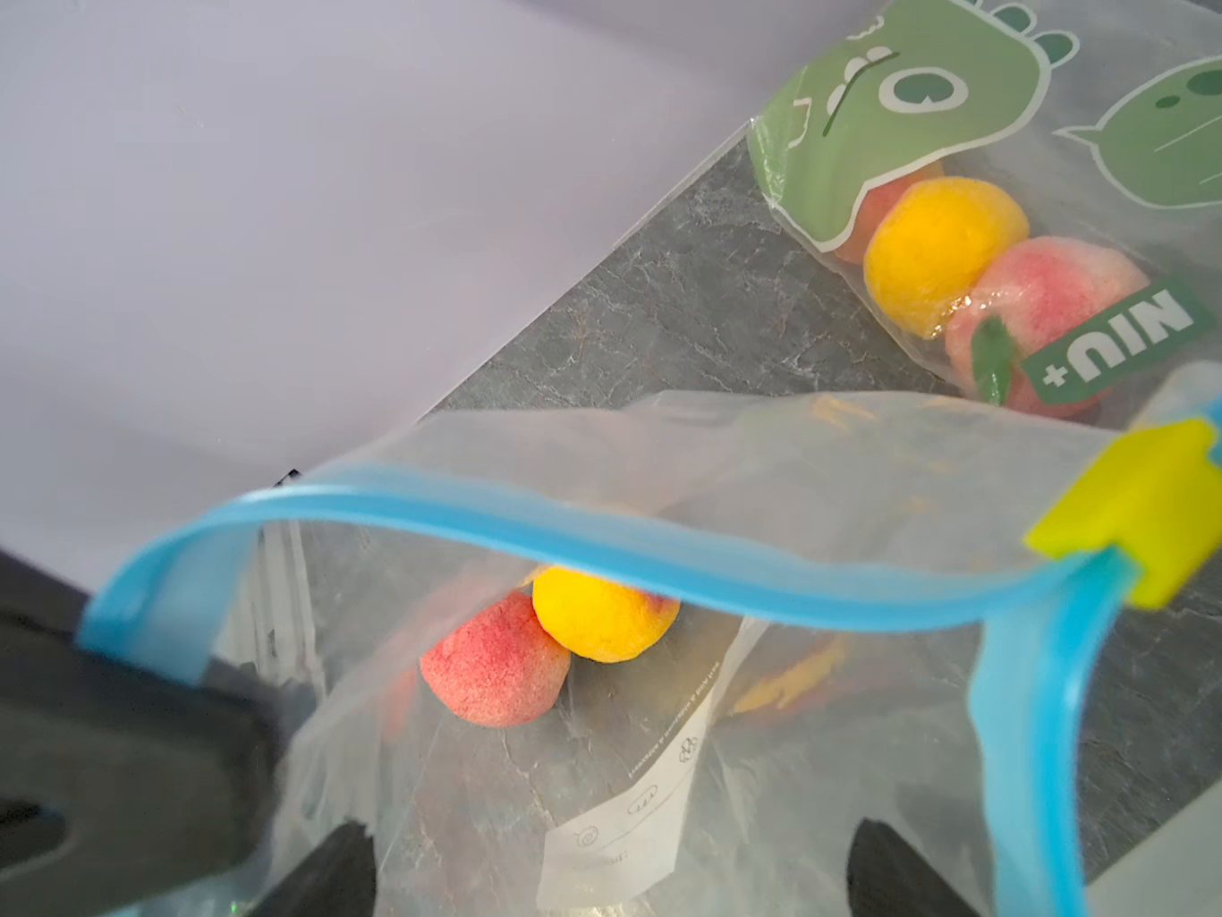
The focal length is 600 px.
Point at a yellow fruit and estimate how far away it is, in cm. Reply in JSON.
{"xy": [603, 614], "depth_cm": 27.4}
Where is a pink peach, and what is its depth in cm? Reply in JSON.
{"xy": [496, 663], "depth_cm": 29.8}
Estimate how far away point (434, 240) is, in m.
0.494
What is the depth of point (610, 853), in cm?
30.3
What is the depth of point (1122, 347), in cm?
23.7
